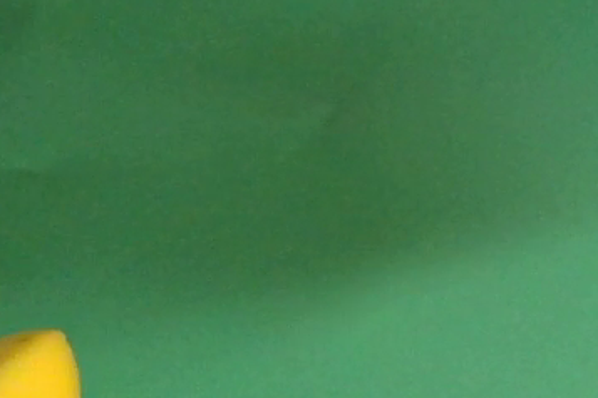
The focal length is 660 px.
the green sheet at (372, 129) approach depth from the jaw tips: 70 millimetres
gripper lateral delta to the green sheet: 6 millimetres left
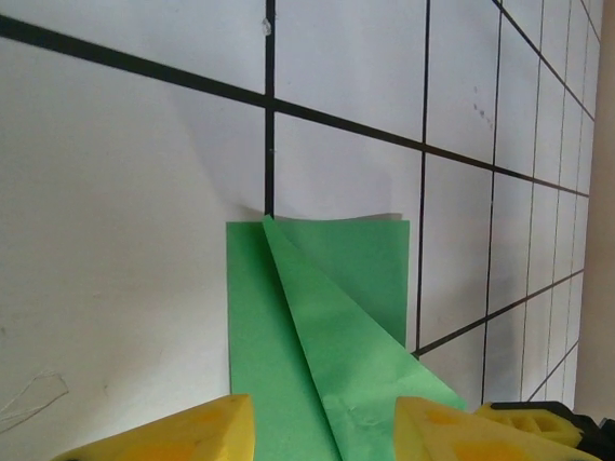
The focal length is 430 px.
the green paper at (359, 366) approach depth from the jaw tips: 59 millimetres
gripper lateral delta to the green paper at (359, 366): 15 millimetres right
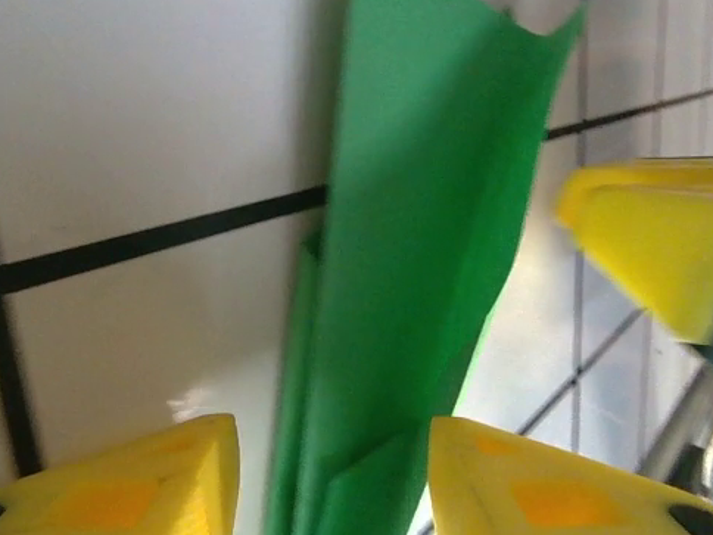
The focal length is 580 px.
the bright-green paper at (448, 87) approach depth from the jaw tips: 64 millimetres
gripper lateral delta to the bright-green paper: 27 millimetres right
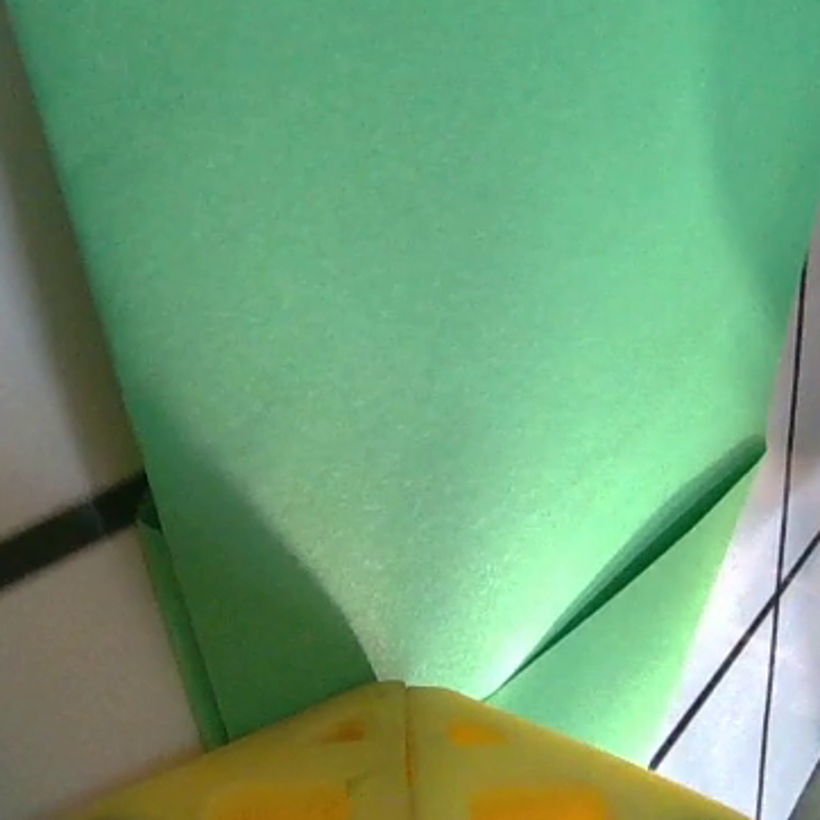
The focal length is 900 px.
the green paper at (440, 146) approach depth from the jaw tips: 17 millimetres
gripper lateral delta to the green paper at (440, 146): 4 millimetres right
